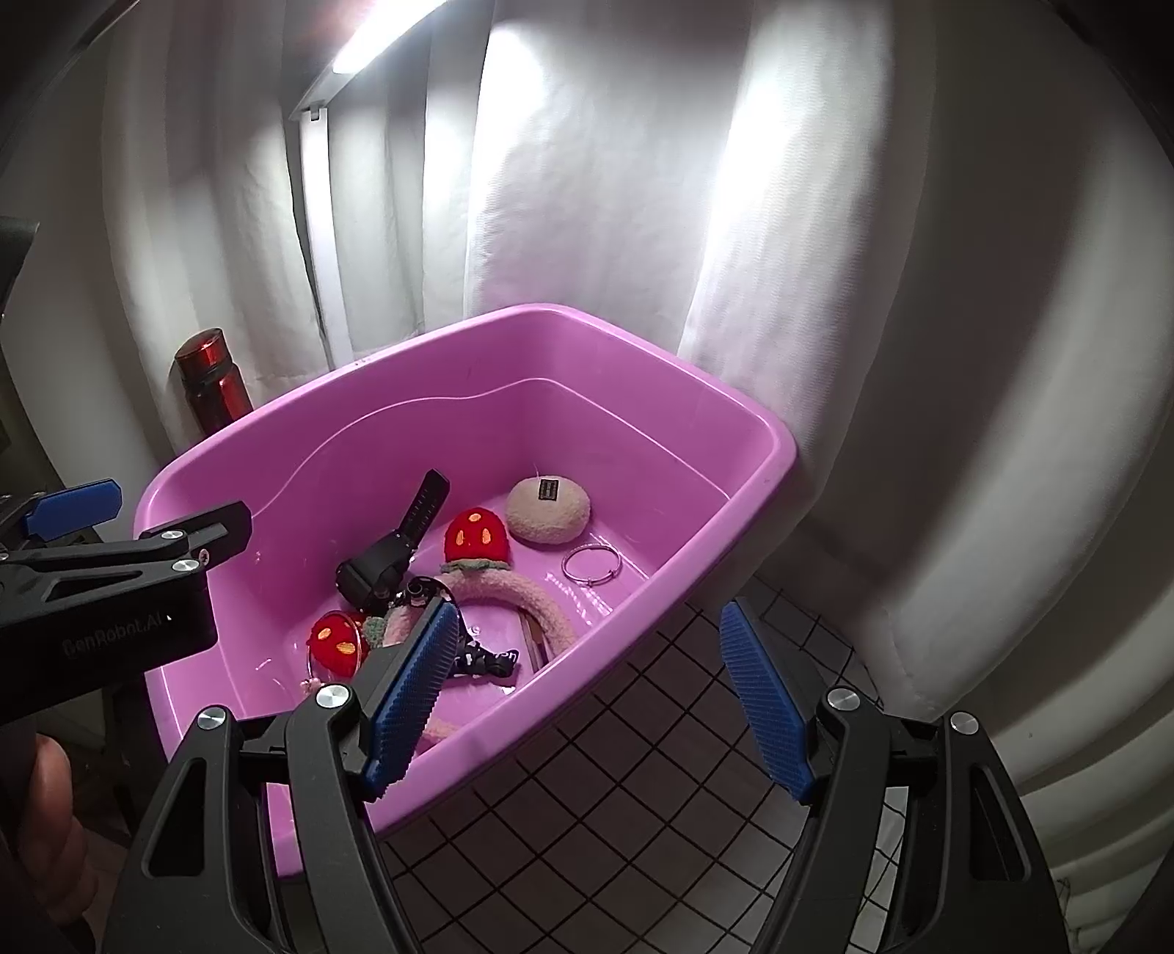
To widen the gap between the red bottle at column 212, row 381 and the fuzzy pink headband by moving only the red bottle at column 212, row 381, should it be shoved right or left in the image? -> Left
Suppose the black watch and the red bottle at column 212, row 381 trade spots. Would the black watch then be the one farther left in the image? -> Yes
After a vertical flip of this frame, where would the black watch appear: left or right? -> Left
